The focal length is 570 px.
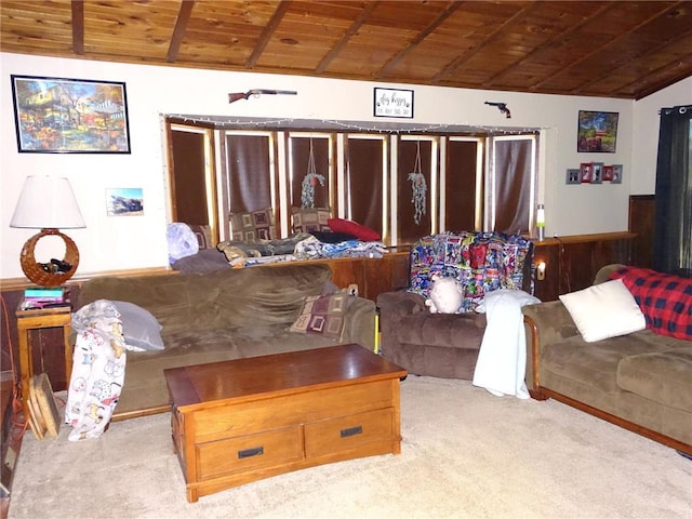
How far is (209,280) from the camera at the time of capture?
4.27 m

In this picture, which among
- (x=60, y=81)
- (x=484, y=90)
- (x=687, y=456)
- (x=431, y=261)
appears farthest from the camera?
(x=484, y=90)

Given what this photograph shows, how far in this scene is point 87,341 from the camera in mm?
3293

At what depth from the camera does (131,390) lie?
11.5 ft

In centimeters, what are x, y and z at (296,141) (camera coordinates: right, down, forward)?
(-49, -117, 569)

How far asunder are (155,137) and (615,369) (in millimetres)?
3586

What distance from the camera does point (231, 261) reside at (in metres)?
4.65

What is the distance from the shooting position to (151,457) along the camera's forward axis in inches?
123

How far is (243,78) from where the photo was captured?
470cm

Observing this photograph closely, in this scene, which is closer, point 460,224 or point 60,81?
point 60,81

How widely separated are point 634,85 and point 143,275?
537 centimetres

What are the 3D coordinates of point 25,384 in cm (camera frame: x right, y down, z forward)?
(-194, 76, 348)

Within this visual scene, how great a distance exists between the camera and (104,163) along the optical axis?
430 centimetres

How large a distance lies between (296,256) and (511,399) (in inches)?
84.5

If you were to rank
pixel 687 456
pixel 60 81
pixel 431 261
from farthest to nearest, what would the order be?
pixel 431 261 → pixel 60 81 → pixel 687 456

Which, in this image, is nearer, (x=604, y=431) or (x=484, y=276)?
(x=604, y=431)

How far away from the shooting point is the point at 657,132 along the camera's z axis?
21.0 feet

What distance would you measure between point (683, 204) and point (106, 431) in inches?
232

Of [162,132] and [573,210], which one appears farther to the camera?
[573,210]

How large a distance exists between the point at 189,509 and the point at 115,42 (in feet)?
10.3

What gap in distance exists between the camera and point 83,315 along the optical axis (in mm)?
3582

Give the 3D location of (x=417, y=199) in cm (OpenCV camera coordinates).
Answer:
(78, -65, 627)

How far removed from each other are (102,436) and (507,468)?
2.31 metres
